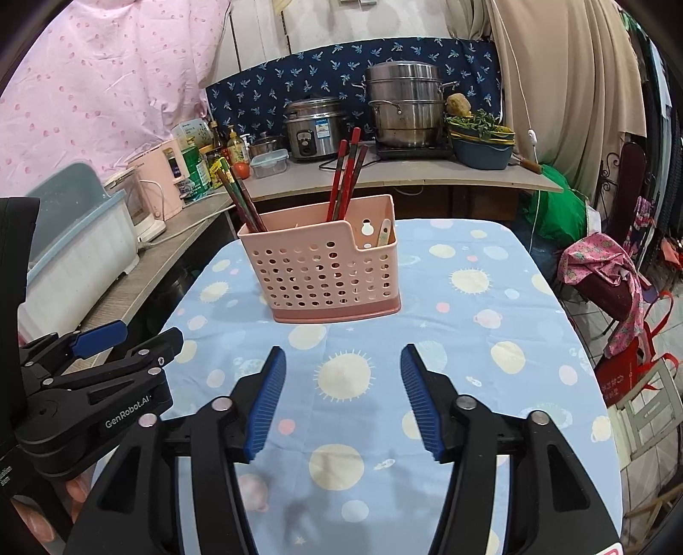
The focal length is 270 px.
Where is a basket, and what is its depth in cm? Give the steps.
Location: (319, 272)
Edge pixels: (255, 274), (396, 252)
Size in the image = √((396 - 255)² + (274 - 252)²) = 143 px
Physical size ≈ 17.8 cm
Distance = focal length × physical size / size in the image = 270 × 17.8 / 143 = 33.6 cm
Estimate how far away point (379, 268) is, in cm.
31.2
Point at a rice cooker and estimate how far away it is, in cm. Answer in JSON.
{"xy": [314, 122], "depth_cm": 84.1}
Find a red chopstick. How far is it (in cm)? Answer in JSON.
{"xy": [345, 143], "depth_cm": 28.1}
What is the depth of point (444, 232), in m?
0.49
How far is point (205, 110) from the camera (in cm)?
103.0
